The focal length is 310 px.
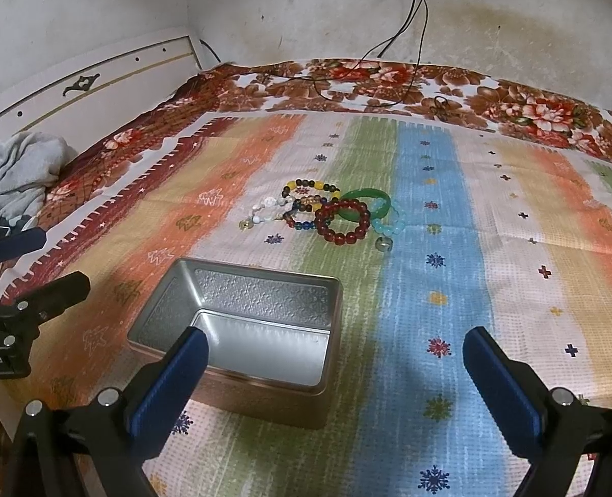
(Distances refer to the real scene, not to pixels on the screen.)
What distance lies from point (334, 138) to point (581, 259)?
0.498m

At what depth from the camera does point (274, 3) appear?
0.929 metres

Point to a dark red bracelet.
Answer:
[341, 221]

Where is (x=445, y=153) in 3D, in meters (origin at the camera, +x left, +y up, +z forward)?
(-0.266, 0.184, 0.540)

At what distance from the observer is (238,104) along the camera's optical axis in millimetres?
845

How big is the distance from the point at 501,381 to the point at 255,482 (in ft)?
0.597

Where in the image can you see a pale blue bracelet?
[391,219]

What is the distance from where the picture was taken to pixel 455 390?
8.24 inches

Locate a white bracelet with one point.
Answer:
(264,209)

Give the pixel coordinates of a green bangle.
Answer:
(363, 193)

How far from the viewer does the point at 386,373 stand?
0.233m

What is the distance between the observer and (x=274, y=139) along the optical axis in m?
0.619

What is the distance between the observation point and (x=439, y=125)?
662 mm

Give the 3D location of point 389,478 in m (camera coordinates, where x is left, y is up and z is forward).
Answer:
(-0.051, -0.156, 0.163)

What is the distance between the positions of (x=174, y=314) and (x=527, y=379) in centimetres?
25.2

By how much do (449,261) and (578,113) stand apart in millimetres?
856

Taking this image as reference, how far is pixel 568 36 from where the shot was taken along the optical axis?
0.593 meters

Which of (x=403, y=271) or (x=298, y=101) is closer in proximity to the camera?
(x=403, y=271)

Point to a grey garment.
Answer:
(12, 179)

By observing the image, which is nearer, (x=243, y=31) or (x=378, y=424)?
(x=378, y=424)

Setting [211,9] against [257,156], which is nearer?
[257,156]

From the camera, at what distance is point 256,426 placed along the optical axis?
0.205 m

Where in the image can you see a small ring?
[382,244]
